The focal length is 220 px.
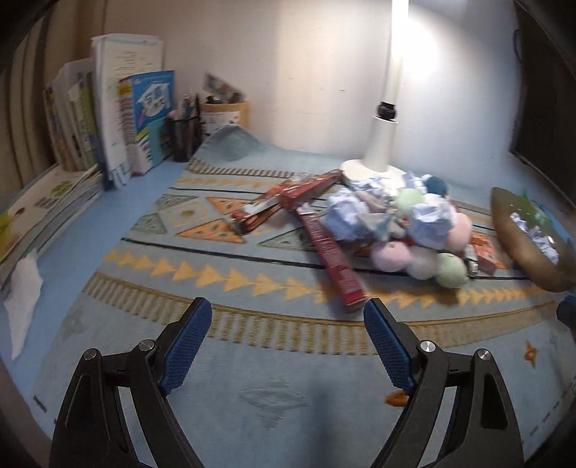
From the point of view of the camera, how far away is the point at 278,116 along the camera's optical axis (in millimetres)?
411

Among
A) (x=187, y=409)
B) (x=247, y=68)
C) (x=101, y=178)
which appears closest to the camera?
(x=187, y=409)

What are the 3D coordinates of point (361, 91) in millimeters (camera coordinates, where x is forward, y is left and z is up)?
(349, -151, 298)

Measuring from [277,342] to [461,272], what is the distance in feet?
0.61

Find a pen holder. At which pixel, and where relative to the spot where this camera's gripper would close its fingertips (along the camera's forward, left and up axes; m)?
(183, 134), offset (0.252, 0.210, 0.254)

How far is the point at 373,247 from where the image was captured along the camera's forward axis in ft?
0.65

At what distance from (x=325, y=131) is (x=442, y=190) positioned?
10.64 inches

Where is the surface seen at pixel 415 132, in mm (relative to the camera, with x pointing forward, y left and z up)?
(380, -284, 235)

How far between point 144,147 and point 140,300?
33.7 cm

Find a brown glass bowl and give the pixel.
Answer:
(511,229)

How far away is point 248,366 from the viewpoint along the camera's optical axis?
13.5cm

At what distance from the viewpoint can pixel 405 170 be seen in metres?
0.44

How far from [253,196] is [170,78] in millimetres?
357

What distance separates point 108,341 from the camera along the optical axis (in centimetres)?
12.8

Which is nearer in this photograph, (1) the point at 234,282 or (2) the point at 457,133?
(1) the point at 234,282

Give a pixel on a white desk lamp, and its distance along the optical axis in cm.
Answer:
(383,118), 31.5 cm

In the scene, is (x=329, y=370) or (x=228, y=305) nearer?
(x=329, y=370)

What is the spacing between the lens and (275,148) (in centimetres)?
45.1

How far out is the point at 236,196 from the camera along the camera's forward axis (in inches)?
12.00

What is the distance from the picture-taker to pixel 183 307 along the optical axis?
166 millimetres
